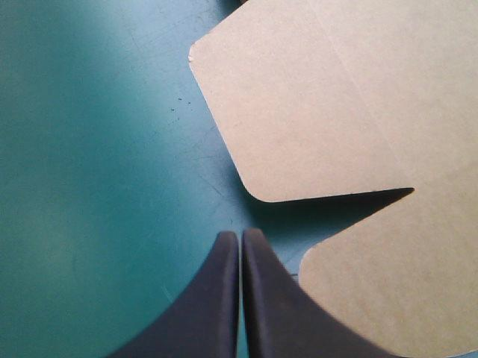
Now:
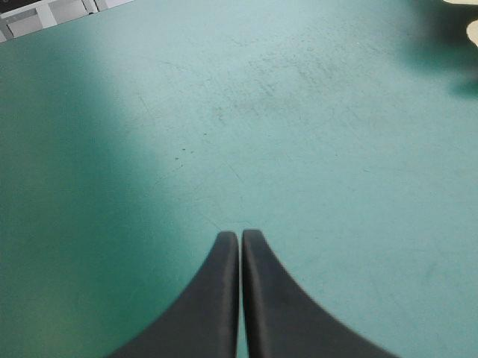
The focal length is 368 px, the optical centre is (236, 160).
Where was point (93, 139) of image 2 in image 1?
[78, 81]
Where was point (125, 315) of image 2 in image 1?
[125, 282]
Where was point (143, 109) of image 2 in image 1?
[133, 46]
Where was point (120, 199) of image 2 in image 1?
[113, 155]
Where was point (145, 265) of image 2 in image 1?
[142, 229]
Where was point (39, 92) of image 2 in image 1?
[12, 17]
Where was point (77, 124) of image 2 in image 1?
[59, 61]
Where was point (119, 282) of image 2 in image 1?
[116, 246]
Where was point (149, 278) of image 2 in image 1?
[148, 244]
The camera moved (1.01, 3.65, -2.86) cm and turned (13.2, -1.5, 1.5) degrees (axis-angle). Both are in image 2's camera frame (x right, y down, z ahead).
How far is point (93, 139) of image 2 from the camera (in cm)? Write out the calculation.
Match in image 1: (78, 81)
Lens distortion: small
Corrected for the turn = (78, 81) rotated by (-13.2, 1.5, -1.5) degrees = (92, 171)
Shift in y = 171 - 139 = 32 px
Pixels from centre = 171 - 160 = 11 px
Depth = (focal length × move down - pixels from centre × move ahead) / shift = (368 × 3.65 - 11 × (-2.86)) / 32 = (1343.2 - (-31.46)) / 32 = 1374.66 / 32 = 43.0 cm
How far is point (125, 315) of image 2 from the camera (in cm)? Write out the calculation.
Match in image 1: (125, 282)
Lens distortion: small
Corrected for the turn = (125, 282) rotated by (-13.2, 1.5, -1.5) degrees = (128, 388)
Shift in y = 388 - 315 = 73 px
Pixels from centre = 388 - 160 = 228 px
Depth = (focal length × move down - pixels from centre × move ahead) / shift = (368 × 3.65 - 228 × (-2.86)) / 73 = (1343.2 - (-652.08)) / 73 = 1995.28 / 73 = 27.3 cm
